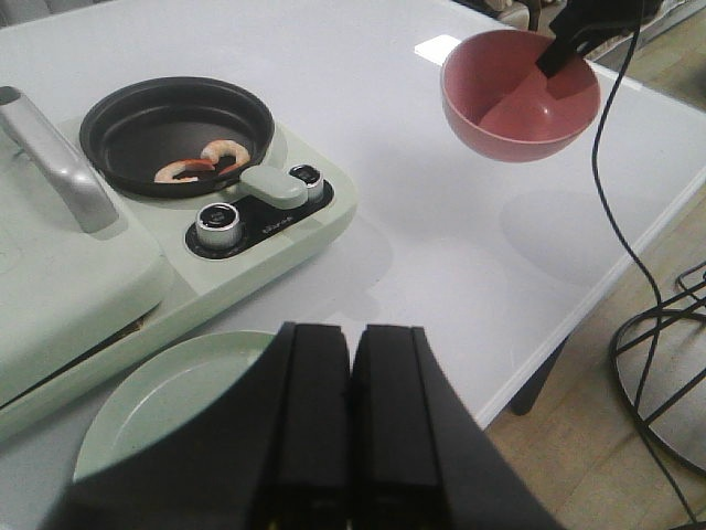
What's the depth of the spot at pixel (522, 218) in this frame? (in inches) ~22.0 in.
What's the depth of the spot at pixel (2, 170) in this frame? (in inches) ~14.9 in.
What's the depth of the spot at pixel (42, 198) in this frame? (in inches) ~14.3 in.
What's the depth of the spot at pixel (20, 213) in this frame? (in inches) ~14.0 in.
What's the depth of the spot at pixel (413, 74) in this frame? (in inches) ~29.6 in.
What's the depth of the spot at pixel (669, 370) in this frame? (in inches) ~56.0 in.
